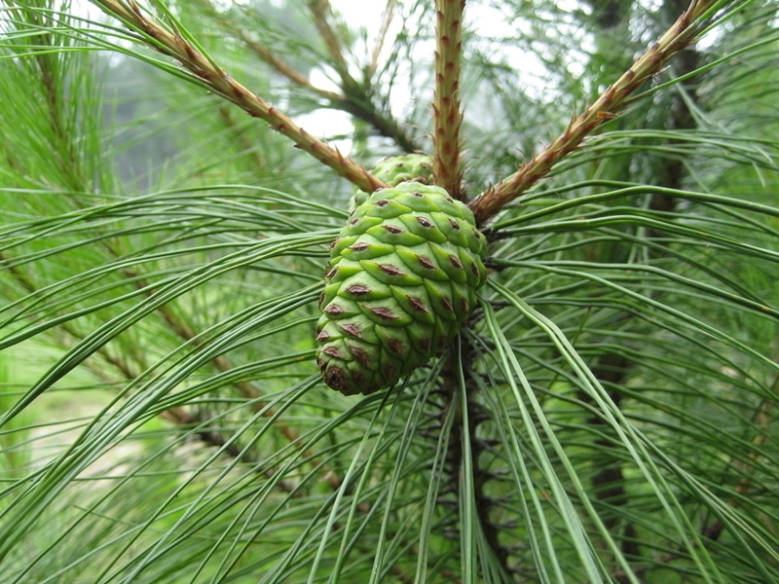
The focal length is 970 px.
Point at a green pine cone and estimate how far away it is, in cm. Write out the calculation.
Pixel: (396, 287)
Endpoints: (342, 392), (445, 192)
Span in the image = √((445 − 342)² + (392 − 192)²) = 225 px
Physical span ≈ 7.0 cm
Depth = focal length × physical span ÷ span in the image = 970 × 7.0 ÷ 225 = 30.2 cm
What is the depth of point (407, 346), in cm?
30.1
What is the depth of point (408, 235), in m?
0.303
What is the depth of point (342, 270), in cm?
30.1
